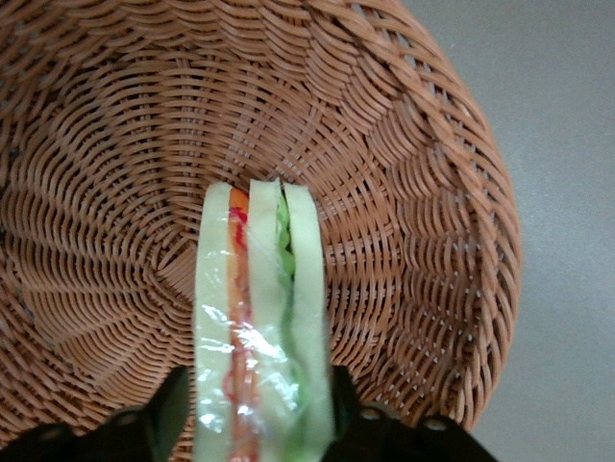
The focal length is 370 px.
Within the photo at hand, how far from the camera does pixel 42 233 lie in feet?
0.65

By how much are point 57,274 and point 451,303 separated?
20.7cm

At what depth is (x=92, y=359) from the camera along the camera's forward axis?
220 mm

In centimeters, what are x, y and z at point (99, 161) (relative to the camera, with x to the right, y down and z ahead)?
(-10.5, -3.7, 18.5)

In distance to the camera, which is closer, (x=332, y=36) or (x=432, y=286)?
(x=332, y=36)

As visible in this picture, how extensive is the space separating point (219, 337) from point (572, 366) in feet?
0.68

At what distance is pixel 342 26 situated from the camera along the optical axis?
128 mm

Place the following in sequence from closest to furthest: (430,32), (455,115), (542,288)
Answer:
1. (455,115)
2. (430,32)
3. (542,288)

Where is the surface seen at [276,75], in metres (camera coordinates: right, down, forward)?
(-0.015, -0.072, 0.166)

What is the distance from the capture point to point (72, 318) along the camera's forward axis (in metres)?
0.21

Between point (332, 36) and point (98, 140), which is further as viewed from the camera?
point (98, 140)

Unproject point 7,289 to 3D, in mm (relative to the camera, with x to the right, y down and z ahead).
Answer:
(-168, 30, 206)

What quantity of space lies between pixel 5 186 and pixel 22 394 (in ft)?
0.38

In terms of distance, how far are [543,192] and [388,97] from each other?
10.4 cm

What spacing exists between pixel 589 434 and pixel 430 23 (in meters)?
0.25

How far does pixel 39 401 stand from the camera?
0.21 metres

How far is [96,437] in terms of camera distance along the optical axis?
0.10 metres

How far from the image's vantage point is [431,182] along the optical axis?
0.497ft

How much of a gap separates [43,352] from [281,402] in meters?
0.17

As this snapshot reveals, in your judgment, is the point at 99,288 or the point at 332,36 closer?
the point at 332,36

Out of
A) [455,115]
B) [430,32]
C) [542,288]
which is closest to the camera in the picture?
[455,115]

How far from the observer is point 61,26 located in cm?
15.2

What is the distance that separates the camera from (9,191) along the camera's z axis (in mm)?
192
